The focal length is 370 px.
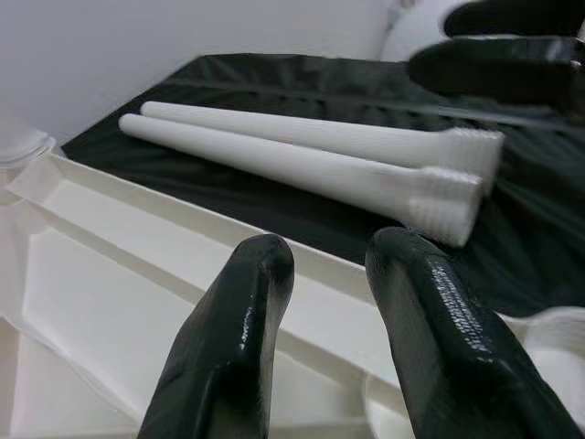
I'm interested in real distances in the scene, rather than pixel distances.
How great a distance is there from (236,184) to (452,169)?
0.587 feet

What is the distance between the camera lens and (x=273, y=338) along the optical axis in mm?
75

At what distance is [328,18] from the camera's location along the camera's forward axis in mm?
856

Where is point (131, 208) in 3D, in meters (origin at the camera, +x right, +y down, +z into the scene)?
(-0.135, -0.008, 0.303)

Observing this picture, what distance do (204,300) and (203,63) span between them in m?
0.601

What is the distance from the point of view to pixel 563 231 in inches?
9.27

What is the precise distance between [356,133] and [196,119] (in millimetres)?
172

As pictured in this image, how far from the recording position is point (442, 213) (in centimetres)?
22.8

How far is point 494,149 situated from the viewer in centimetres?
23.7

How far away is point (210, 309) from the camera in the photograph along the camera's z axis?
6.4cm

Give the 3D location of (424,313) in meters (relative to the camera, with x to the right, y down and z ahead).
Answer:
(0.022, 0.016, 0.064)

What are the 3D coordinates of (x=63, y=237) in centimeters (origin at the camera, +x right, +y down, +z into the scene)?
(-19.1, 1.5, 30.5)

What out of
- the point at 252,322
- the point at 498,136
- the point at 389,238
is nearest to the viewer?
the point at 252,322

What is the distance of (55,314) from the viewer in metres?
0.242

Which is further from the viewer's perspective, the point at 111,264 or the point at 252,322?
the point at 111,264

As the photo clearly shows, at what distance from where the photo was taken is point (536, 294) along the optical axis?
0.679 feet

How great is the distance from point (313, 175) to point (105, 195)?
0.191 m

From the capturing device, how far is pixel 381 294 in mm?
90

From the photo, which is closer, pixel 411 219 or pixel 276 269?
pixel 276 269

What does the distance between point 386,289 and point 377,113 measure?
1.076ft

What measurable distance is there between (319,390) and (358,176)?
0.472ft

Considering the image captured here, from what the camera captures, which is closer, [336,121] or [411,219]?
[411,219]

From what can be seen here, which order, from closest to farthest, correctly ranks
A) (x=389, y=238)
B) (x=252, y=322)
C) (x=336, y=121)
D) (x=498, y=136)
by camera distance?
(x=252, y=322)
(x=389, y=238)
(x=498, y=136)
(x=336, y=121)
